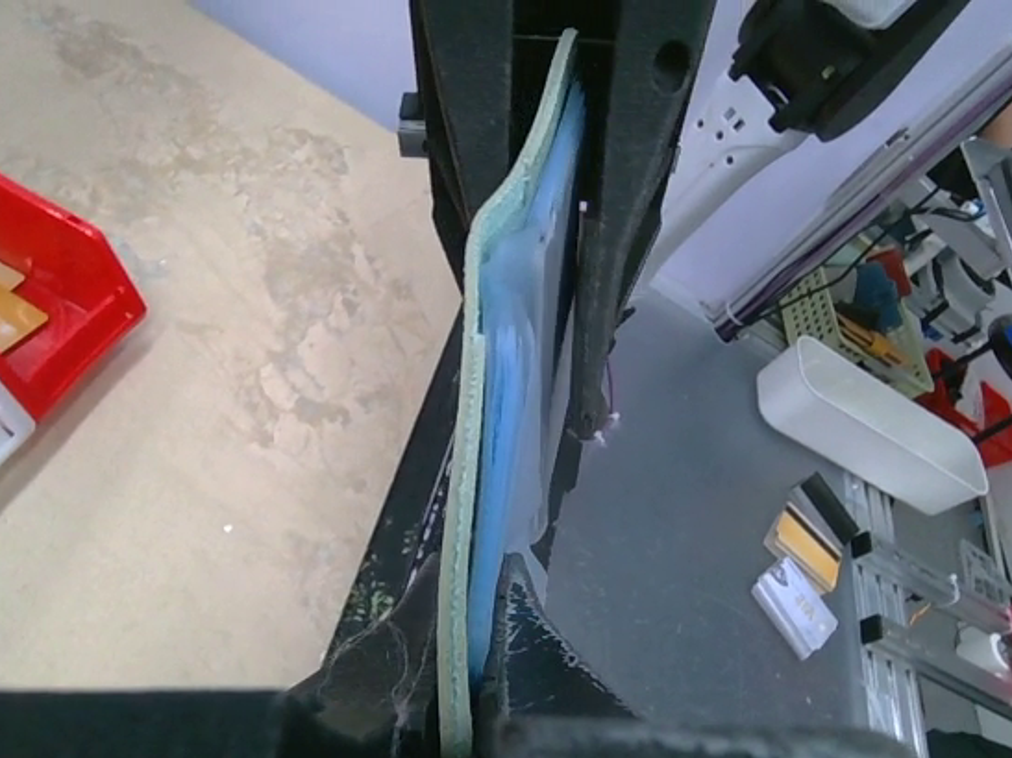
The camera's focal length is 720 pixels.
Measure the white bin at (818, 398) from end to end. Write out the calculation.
True size: about 33.2 cm
Edges: (766, 366), (974, 497)
Apparent size = sqrt((974 - 766)^2 + (497 - 366)^2) = 246 px
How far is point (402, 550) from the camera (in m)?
0.58
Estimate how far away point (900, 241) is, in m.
1.19
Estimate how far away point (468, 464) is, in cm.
8.9
